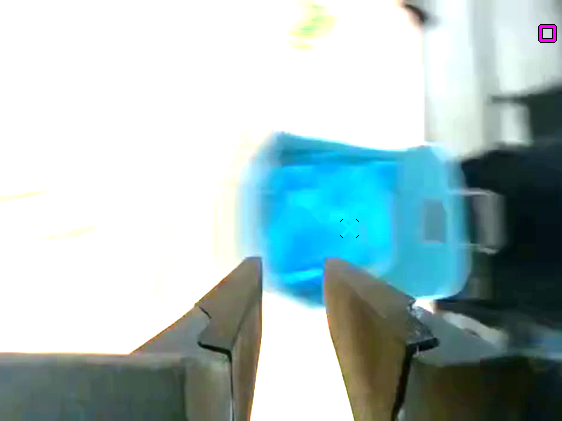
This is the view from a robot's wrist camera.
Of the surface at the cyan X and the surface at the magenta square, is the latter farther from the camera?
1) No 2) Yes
2)
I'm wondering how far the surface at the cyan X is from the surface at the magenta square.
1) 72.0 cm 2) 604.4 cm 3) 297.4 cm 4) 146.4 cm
3)
